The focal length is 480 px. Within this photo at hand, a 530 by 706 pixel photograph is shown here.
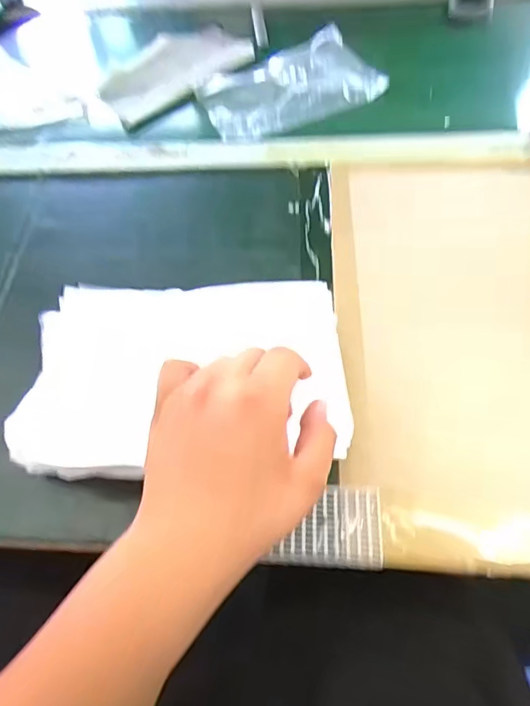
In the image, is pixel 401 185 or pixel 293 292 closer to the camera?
pixel 293 292

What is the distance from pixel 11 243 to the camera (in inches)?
19.47

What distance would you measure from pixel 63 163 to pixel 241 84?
235 millimetres

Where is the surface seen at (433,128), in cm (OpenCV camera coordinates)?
(19.5, -26.0, 55.4)

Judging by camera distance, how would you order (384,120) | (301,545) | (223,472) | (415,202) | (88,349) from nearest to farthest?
1. (223,472)
2. (301,545)
3. (88,349)
4. (415,202)
5. (384,120)

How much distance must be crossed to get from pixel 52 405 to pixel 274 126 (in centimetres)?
40.6

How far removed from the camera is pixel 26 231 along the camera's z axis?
19.67 inches

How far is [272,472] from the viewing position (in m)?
0.249

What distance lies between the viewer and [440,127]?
554 millimetres

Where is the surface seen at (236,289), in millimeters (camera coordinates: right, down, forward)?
(-23, -52, 390)

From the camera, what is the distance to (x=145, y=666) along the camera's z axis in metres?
0.269

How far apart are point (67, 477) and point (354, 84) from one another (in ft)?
1.775

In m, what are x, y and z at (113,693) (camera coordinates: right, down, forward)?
(-0.087, 0.195, 0.274)

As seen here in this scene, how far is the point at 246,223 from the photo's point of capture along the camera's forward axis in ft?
1.604

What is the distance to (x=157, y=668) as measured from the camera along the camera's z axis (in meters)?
0.269

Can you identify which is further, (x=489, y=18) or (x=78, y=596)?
(x=489, y=18)

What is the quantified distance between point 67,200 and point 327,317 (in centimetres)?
32.5

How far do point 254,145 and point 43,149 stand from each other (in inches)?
9.91

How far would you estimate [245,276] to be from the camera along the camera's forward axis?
46.4 cm

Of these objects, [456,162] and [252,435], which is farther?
[456,162]

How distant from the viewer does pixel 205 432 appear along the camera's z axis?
9.69 inches

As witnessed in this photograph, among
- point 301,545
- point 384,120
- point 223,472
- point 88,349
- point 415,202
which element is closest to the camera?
point 223,472

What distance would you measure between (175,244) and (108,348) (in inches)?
5.41
